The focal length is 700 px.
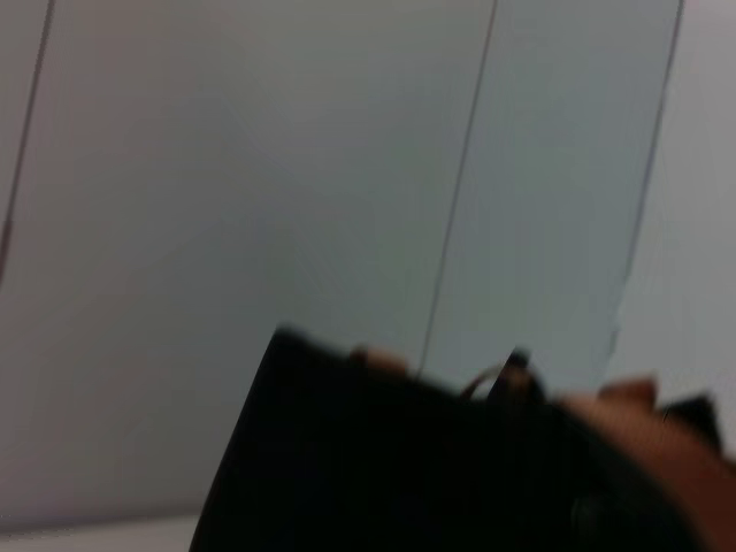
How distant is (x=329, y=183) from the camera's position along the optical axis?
24.01 inches

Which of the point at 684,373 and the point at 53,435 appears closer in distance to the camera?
the point at 53,435

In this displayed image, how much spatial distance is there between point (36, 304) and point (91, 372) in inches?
2.50

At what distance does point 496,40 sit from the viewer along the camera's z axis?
2.387 feet

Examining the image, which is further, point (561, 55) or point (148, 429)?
point (561, 55)

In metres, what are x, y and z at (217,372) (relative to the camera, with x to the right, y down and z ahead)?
(-0.115, 0.075, 0.566)

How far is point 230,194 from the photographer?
54.9cm

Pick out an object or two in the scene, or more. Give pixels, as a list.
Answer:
- bag (460,472)

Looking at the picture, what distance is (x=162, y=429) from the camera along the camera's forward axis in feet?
1.78

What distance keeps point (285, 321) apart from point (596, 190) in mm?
506

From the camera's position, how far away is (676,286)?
94.3cm

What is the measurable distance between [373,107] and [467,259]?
0.21 meters

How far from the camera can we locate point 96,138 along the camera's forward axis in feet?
1.56

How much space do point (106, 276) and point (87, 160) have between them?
8.1cm

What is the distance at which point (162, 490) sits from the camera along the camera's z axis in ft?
1.82

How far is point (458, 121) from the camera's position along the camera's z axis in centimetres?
70.9

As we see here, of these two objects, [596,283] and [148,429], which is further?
[596,283]

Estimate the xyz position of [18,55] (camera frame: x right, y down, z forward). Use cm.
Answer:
(-21.2, -13.9, 44.0)
